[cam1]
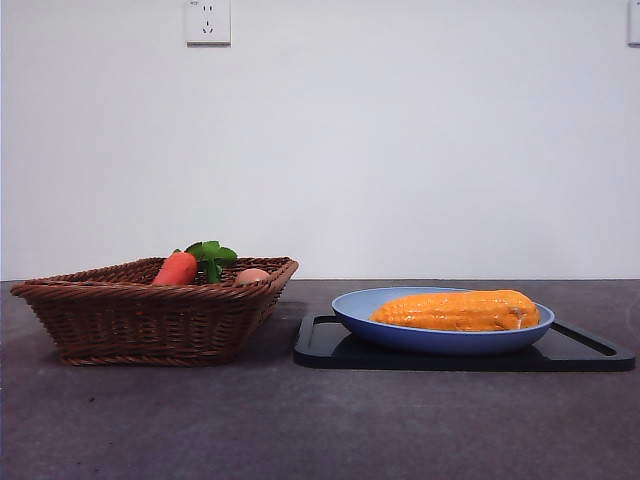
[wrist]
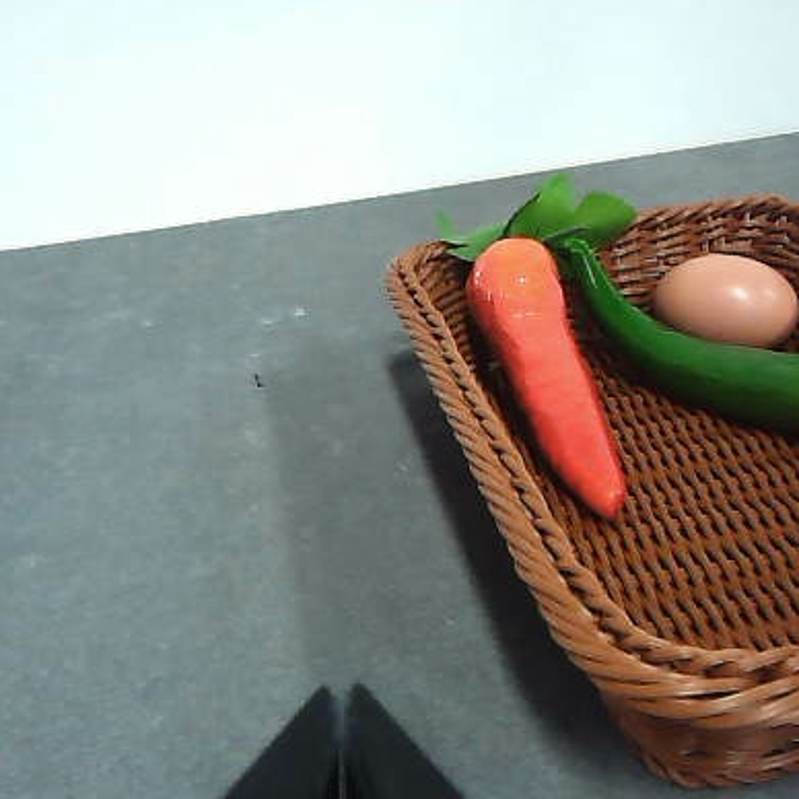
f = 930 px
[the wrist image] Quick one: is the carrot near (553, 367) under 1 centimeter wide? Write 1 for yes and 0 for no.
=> 0
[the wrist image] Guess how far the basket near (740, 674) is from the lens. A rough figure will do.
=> Roughly 19 centimeters
